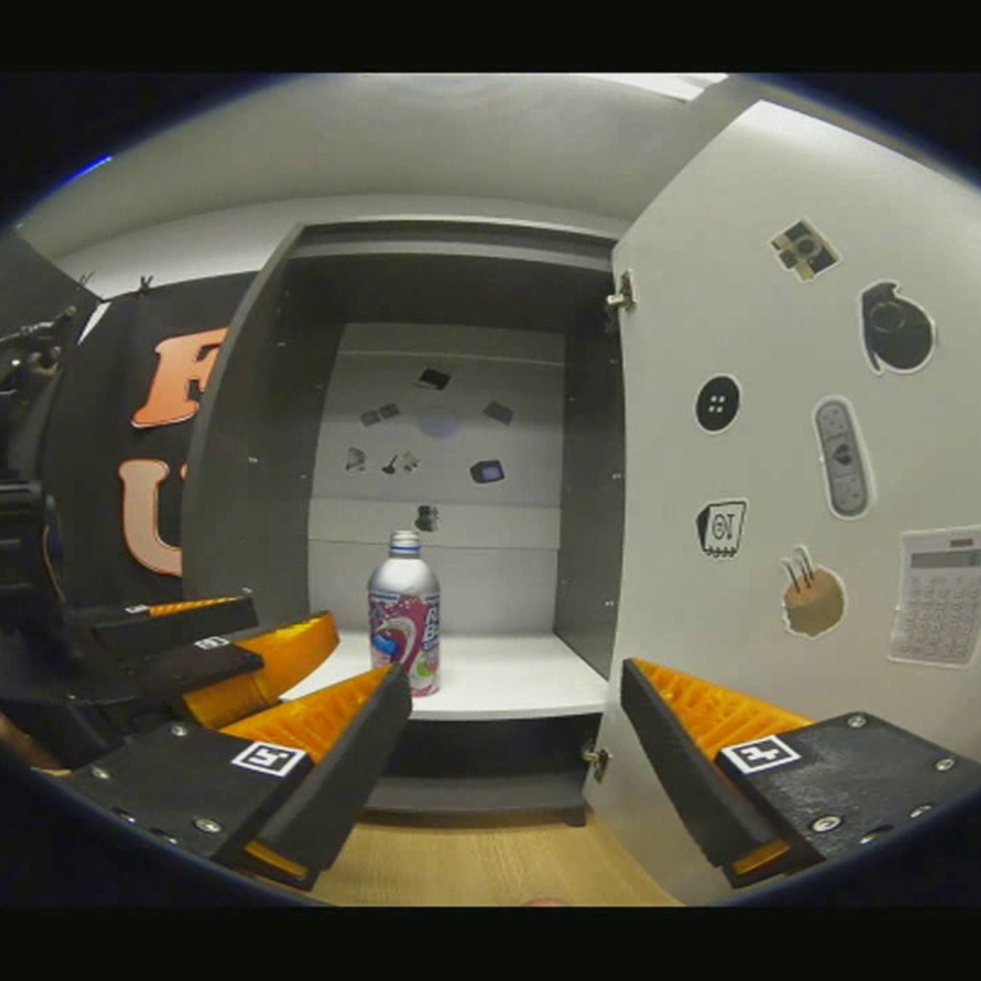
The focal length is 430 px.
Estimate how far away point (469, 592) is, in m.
0.608
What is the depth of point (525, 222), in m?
0.424
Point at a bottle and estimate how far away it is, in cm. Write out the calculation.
Position in the image: (403, 581)
Edge pixels: (369, 613), (438, 613)
Apparent span = 438 - 369 = 69 px
Actual span ~ 5.6 cm
Distance from the camera = focal length * actual span / apparent span = 430 * 5.6 / 69 = 34.9 cm
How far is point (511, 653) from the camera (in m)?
0.515
